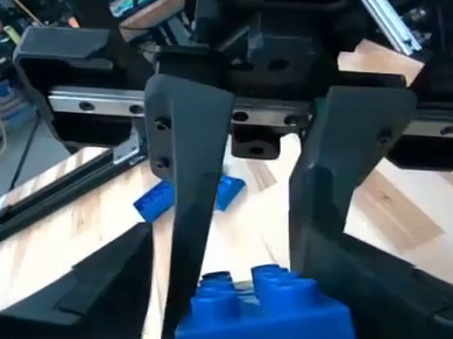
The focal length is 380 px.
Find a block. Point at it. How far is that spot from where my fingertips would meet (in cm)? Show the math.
Where the fingertips would meet: at (228, 240), depth ≈ 11.0 cm
Block: at (266, 323), depth ≈ 6.6 cm
Forward = object depth − fingertip depth = 6.6 − 11.0 = -4.4 cm
Right of the fingertips ≈ 0.3 cm
Down from the fingertips ≈ 0.7 cm
Total distance = √(forward² + right² + down²) = √((-4.4)² + 0.3² + 0.7²) = 4.5 cm
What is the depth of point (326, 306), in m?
0.068
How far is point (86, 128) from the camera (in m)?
0.174
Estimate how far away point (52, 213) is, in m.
0.649
